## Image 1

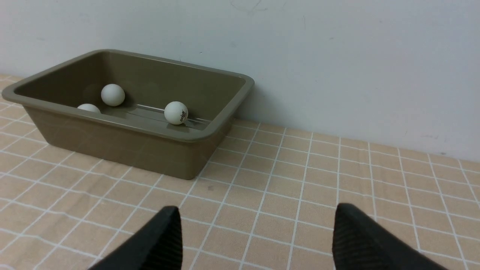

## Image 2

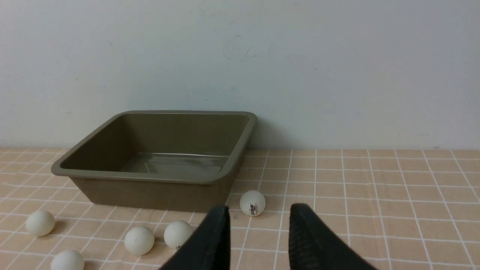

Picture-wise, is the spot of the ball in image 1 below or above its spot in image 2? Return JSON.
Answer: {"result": "above"}
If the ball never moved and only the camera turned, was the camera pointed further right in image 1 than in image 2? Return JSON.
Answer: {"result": "yes"}
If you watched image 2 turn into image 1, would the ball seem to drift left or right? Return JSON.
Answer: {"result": "left"}
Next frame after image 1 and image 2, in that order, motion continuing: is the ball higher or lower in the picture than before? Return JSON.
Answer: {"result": "lower"}
